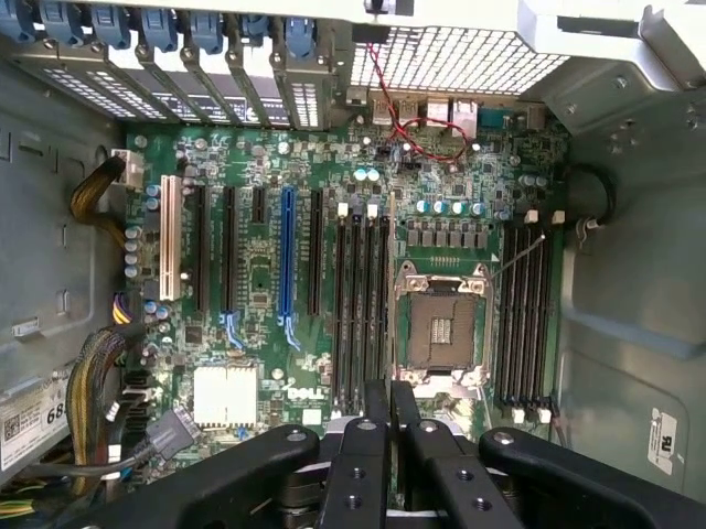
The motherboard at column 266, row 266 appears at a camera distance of 31.6 cm.
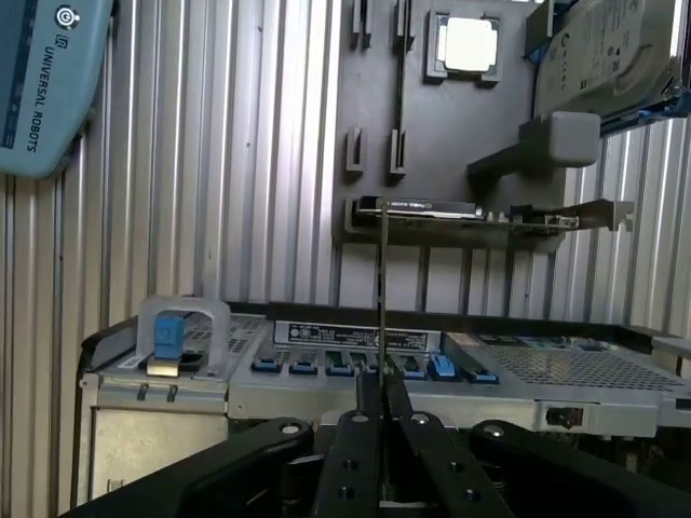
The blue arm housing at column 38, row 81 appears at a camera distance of 31.3 cm.
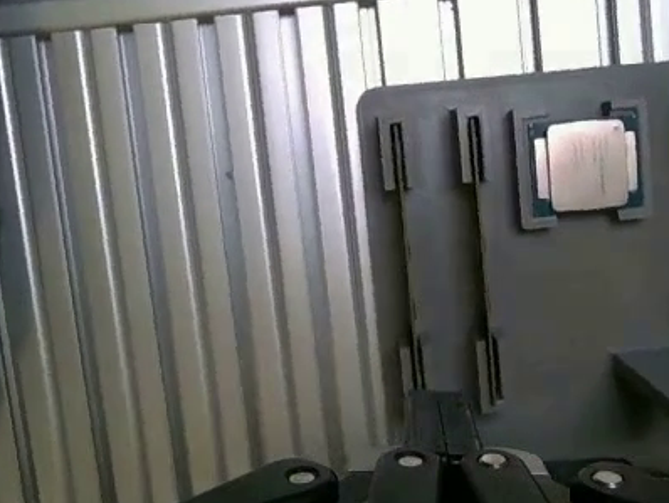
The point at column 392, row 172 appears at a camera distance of 30.4 cm.
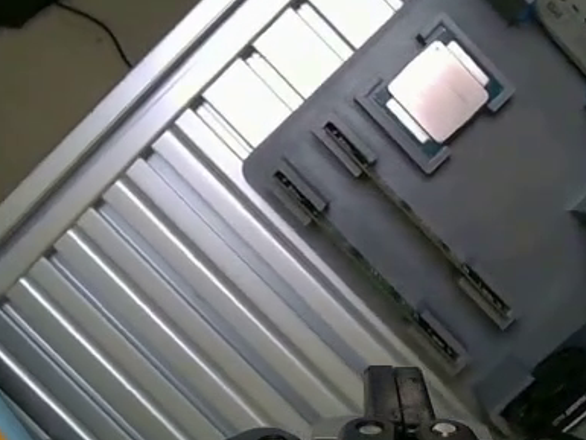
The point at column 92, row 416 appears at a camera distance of 35.9 cm.
